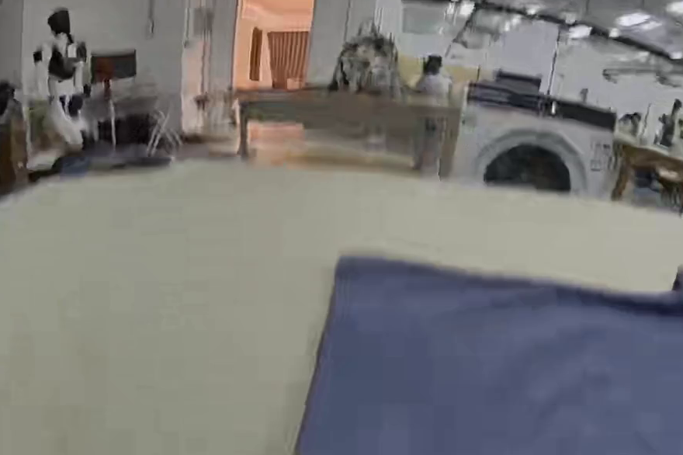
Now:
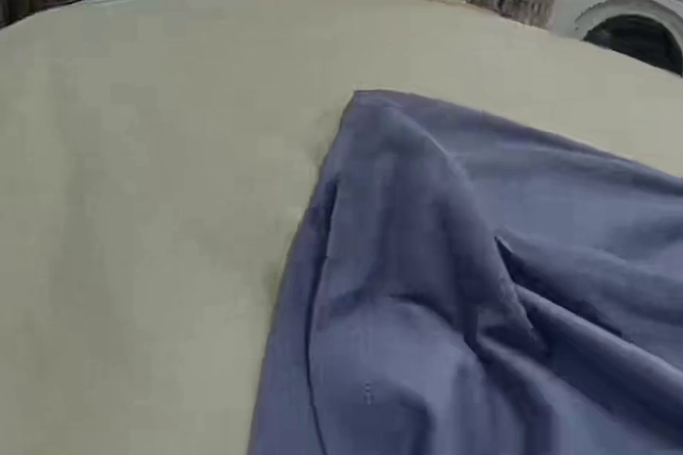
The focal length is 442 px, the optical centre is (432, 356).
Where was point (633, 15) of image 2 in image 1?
[522, 146]
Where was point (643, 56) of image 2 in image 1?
[537, 183]
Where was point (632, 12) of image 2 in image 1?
[521, 143]
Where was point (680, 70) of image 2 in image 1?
[568, 186]
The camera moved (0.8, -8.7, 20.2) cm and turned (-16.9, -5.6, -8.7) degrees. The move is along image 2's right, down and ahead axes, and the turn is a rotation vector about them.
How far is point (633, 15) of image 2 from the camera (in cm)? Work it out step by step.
Match in image 1: (522, 146)
Lens distortion: too large to triangulate
Estimated depth ≈ 97.5 cm
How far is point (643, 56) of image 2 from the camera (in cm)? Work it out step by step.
Match in image 1: (537, 183)
Lens distortion: too large to triangulate
Estimated depth ≈ 107.8 cm
